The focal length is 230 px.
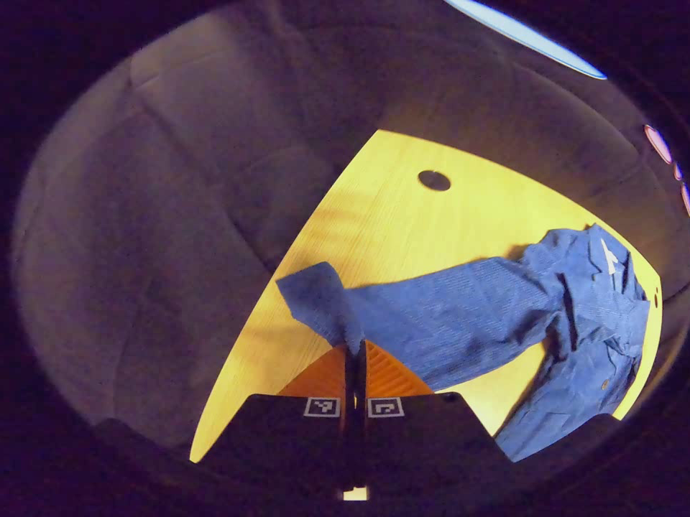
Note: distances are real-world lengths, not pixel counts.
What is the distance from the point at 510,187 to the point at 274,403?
1.523 feet

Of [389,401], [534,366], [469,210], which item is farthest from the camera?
[469,210]

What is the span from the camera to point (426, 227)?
0.289 meters

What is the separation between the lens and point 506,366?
185mm

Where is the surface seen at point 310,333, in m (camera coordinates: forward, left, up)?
(0.232, 0.038, -0.091)

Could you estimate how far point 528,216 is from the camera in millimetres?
291

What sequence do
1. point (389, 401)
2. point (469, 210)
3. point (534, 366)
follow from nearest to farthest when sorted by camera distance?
1. point (389, 401)
2. point (534, 366)
3. point (469, 210)

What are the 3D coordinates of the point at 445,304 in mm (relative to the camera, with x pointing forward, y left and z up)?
(226, -109, -57)

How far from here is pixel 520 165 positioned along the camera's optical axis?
31.3 cm

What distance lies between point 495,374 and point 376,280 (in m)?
0.191

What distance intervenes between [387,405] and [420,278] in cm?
19.4

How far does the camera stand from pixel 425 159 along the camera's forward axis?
0.352 m

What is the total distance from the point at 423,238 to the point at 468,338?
15.1cm

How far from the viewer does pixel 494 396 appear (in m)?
0.171

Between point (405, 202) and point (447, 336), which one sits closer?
point (447, 336)

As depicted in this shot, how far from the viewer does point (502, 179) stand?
32.8 centimetres

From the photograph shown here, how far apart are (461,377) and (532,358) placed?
0.362 ft

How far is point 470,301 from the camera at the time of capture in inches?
8.81

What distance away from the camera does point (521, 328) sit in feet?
0.635

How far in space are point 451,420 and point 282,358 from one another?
206 millimetres

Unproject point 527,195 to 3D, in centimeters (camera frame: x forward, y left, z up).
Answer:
(31.1, -33.4, 13.6)

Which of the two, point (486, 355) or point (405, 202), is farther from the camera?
point (405, 202)

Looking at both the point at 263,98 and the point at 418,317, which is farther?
the point at 263,98
